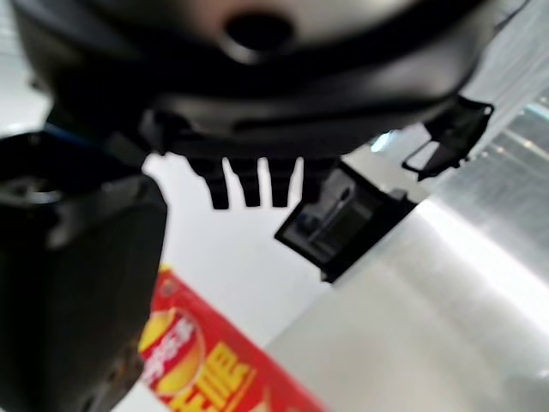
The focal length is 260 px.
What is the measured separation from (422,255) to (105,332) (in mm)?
329

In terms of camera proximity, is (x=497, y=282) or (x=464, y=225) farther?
(x=464, y=225)

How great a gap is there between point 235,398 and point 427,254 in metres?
0.26

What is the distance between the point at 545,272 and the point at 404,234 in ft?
0.83

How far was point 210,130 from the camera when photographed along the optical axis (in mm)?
61

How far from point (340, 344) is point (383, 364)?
0.12 meters

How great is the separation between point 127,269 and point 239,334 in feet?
0.40

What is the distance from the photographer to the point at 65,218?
50 millimetres

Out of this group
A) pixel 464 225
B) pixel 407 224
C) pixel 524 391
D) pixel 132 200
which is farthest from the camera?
pixel 407 224

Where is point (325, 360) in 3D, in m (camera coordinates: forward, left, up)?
(0.370, -0.075, -0.207)

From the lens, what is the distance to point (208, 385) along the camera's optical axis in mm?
159

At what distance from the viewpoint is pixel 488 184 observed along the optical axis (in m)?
0.28

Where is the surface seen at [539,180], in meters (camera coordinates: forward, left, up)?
(0.208, -0.217, 0.028)

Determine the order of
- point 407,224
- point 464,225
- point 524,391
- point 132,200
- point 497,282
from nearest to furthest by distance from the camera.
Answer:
point 132,200, point 524,391, point 497,282, point 464,225, point 407,224

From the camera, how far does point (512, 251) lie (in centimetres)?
18.9

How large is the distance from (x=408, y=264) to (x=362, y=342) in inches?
4.37

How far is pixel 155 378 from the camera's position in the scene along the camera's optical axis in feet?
0.53

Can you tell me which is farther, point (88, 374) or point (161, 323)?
point (161, 323)

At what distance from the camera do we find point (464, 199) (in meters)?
0.30

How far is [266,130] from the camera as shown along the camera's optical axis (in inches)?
2.43

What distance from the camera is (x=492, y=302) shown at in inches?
6.94

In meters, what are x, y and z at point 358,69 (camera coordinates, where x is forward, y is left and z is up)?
(0.048, -0.016, 0.027)

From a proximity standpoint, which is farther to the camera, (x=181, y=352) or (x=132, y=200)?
(x=181, y=352)
